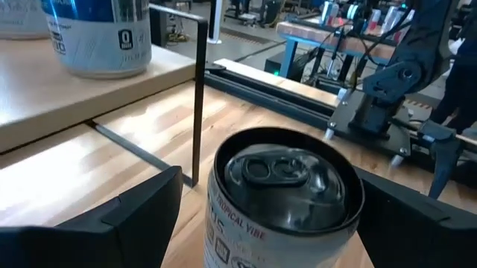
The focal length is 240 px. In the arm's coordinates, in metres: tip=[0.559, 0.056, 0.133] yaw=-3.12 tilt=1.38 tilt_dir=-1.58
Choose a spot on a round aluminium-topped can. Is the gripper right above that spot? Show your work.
Round aluminium-topped can: pixel (24, 25)
Spot straight below the gripper: (262, 177)
Gap right in the image ≈ -0.183 m
Gap up in the image ≈ 0.117 m
Image right, in the arm's axes = (cos(yaw), sin(yaw)) = (cos(-3.12), sin(-3.12)) = (-1.000, -0.022)
Image up, in the arm's axes = (-sin(yaw), cos(yaw)) = (0.022, -1.000)
Move = gap right * image right + gap up * image up = -0.183 * (-1.000, -0.022) + 0.117 * (0.022, -1.000) = (0.186, -0.113) m
Goal = tip + move = (0.559, 0.056) + (0.186, -0.113) = (0.745, -0.057) m
Distance to move = sqrt(0.186^2 + (-0.113)^2) = 0.218 m
Lined up (within 0.02 m)? 0.218 >= 0.02, so no
